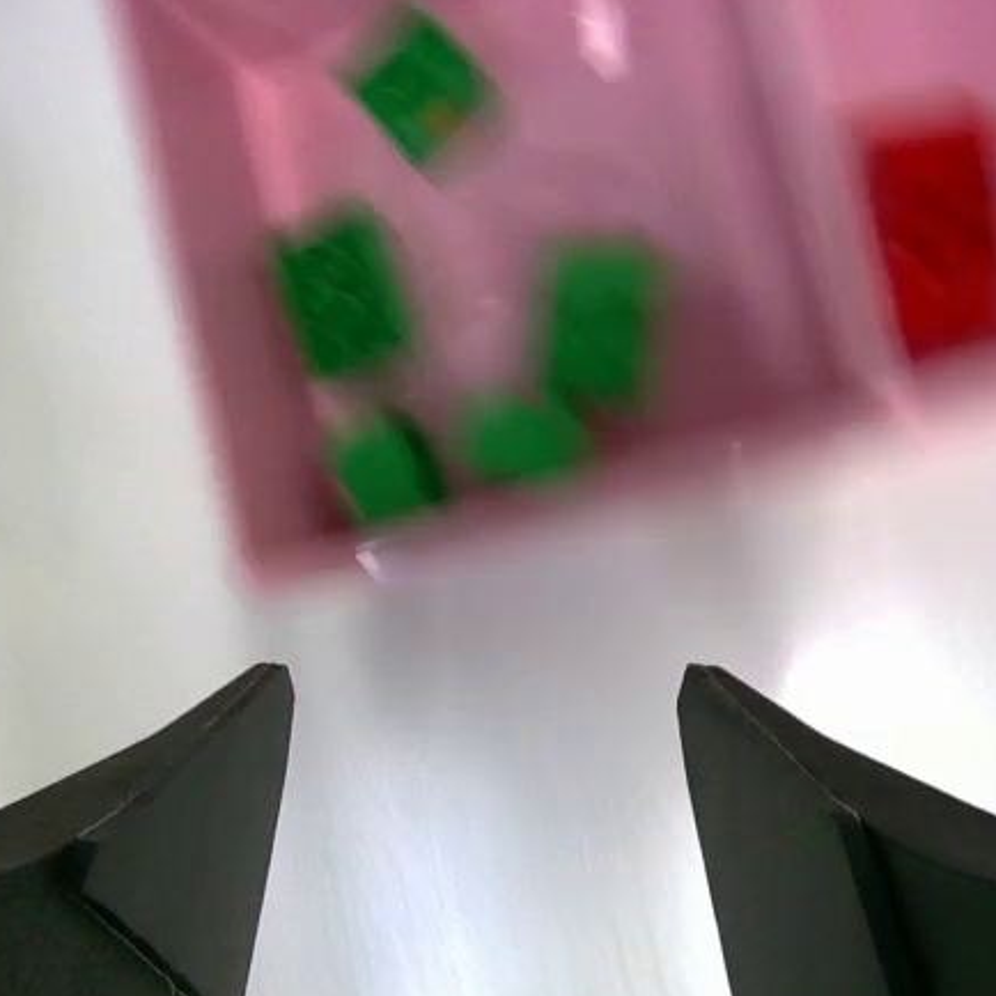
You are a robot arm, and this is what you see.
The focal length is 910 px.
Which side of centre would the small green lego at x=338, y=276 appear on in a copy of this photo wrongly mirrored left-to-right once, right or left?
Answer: Right.
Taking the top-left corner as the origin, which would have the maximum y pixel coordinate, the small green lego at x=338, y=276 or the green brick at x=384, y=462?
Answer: The green brick.
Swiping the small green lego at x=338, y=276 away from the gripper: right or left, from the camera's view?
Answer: Left.
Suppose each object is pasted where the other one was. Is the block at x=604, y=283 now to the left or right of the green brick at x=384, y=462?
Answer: Left.
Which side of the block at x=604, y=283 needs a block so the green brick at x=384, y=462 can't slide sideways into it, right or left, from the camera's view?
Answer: Left.
